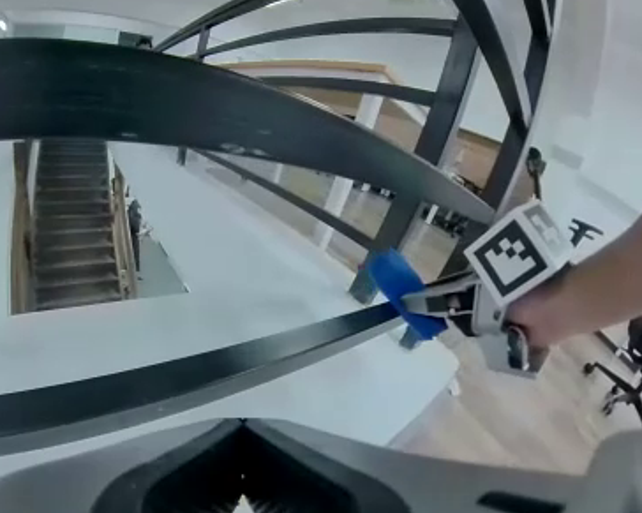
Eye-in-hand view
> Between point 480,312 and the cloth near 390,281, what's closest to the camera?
point 480,312
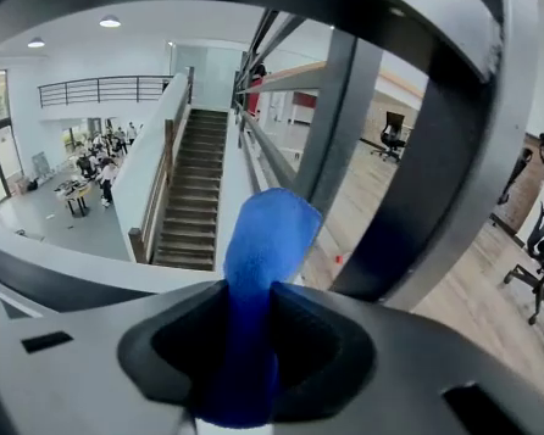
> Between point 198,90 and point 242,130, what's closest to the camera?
point 242,130
